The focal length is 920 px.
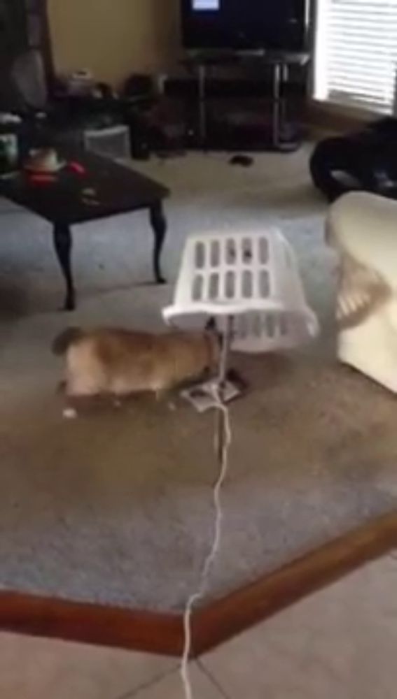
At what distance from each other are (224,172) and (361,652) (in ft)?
11.5

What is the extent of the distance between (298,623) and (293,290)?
41.3 inches

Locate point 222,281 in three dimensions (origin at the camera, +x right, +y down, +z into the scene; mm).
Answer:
(68, -195, 2646)

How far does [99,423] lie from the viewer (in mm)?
2611

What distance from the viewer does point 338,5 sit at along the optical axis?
5379mm

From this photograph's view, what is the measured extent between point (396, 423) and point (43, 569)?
108 centimetres

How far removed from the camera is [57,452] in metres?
2.49

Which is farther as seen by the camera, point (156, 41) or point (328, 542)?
point (156, 41)

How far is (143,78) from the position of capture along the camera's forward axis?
562cm

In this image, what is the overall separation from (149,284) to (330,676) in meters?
2.00

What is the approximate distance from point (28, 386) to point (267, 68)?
329 centimetres

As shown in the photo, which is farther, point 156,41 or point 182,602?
point 156,41

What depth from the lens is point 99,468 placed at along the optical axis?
2422 millimetres

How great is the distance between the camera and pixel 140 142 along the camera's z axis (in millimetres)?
5305

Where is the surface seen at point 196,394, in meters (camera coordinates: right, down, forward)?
(-0.01, 0.13, 2.72)

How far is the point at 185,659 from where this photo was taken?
1851 millimetres

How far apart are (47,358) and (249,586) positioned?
1.24 m

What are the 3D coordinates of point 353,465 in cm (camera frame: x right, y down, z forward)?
(41, 30, 242)

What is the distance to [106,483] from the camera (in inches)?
93.1

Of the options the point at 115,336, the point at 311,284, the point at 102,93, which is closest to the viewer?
the point at 115,336

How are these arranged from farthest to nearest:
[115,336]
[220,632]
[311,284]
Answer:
[311,284] → [115,336] → [220,632]

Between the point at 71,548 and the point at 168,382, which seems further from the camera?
the point at 168,382

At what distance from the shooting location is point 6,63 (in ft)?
16.6
